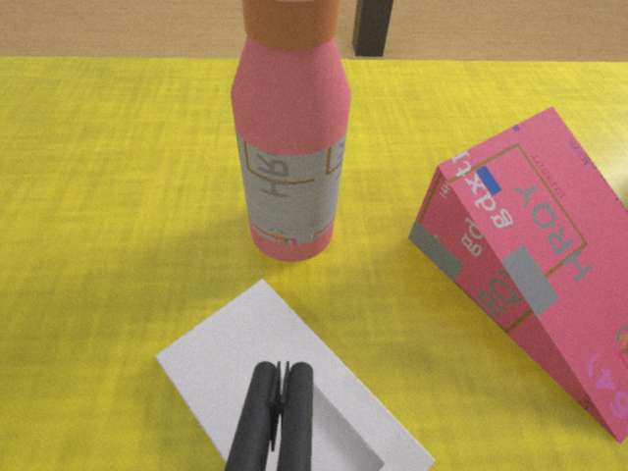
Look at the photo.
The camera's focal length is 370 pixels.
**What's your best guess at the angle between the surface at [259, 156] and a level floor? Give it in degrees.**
around 90 degrees

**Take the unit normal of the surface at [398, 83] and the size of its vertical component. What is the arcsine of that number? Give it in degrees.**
around 90 degrees

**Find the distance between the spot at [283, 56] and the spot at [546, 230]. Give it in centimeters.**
around 13.6 centimetres

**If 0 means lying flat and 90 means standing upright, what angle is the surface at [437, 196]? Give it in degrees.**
around 90 degrees

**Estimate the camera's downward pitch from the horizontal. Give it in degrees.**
around 52 degrees

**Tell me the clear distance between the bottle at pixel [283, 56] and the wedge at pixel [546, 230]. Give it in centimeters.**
around 4.1 centimetres

